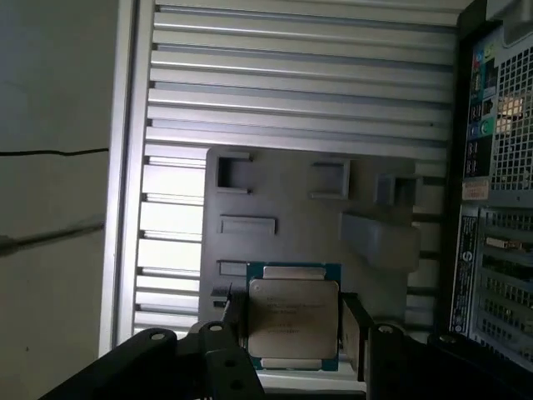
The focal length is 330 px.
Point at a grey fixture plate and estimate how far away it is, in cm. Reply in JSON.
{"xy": [283, 201], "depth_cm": 34.3}
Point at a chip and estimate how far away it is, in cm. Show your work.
Pixel: (293, 317)
Edge pixels: (293, 280), (293, 359)
Size in the image = 359 - 280 = 79 px
Actual size ≈ 3.8 cm
Depth = focal length * actual size / size in the image = 330 * 3.8 / 79 = 15.9 cm
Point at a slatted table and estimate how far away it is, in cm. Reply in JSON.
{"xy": [291, 100], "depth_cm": 34.6}
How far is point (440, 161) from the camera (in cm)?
34.6
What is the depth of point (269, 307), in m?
0.156
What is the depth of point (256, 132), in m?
0.348
